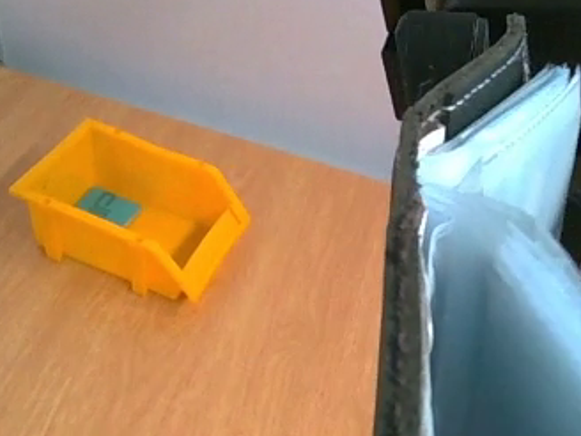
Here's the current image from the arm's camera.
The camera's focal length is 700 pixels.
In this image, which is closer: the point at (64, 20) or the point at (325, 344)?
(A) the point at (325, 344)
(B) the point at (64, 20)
(A) the point at (325, 344)
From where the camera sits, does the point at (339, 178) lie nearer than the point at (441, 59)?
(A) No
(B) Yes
(A) No
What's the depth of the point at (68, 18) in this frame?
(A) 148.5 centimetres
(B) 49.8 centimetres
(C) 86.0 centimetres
(C) 86.0 centimetres
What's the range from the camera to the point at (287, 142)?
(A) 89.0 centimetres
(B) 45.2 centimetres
(A) 89.0 centimetres
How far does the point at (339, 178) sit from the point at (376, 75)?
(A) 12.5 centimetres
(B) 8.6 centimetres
(A) 12.5 centimetres
